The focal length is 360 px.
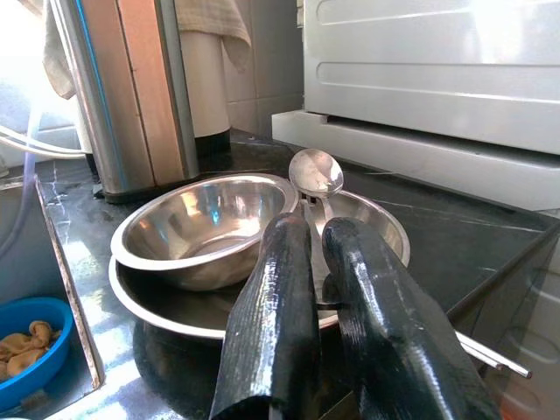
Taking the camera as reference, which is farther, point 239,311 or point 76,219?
point 76,219

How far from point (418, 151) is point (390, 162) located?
0.04m

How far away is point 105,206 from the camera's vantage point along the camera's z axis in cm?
35.5

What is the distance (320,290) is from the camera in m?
0.09

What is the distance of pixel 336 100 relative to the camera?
510mm

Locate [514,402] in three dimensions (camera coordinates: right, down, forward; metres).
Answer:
(0.272, 0.229, 0.399)

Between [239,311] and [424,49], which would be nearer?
[239,311]

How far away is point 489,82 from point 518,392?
344 millimetres

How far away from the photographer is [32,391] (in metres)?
0.39

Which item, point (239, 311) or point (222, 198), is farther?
point (222, 198)

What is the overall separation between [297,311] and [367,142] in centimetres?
44.9

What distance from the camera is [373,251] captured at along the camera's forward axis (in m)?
0.08

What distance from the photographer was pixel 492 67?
335 mm

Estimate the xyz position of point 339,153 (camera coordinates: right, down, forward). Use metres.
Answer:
(0.091, -0.078, 0.529)

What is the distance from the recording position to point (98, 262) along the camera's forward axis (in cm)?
25.7

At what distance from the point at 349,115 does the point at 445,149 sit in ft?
0.50

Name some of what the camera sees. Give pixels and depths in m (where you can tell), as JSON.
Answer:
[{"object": "spoon", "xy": [315, 170]}, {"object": "white appliance", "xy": [420, 78], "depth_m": 0.396}]

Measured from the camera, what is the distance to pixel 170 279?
197mm
